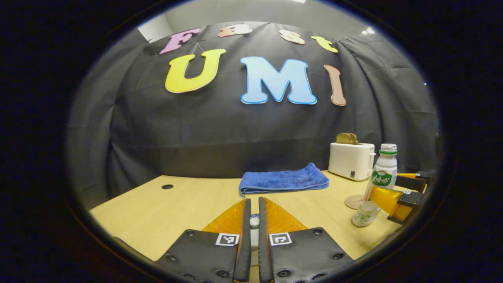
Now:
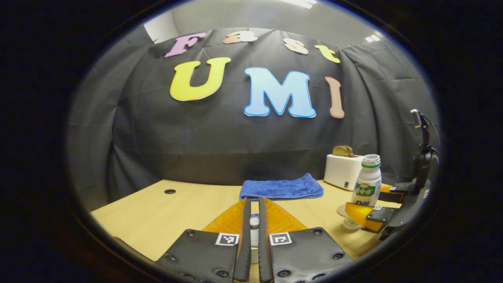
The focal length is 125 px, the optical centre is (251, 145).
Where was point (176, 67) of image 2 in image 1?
[171, 62]
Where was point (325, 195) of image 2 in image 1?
[331, 186]
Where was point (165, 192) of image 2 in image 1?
[162, 187]
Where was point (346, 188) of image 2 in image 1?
[352, 178]
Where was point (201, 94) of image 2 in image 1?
[196, 85]
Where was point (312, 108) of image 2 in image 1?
[312, 95]
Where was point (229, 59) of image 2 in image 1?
[224, 50]
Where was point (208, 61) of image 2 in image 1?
[203, 53]
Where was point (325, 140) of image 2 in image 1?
[327, 128]
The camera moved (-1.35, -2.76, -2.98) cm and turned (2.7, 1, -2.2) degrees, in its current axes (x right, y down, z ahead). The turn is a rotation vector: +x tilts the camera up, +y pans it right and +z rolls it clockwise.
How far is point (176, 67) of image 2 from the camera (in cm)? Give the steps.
In image 1: (171, 62)
Lens distortion: too large to triangulate
Depth by eye ≈ 54.4 cm
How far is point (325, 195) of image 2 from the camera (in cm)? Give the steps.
In image 1: (331, 186)
Lens distortion: too large to triangulate
Depth by eye ≈ 41.7 cm
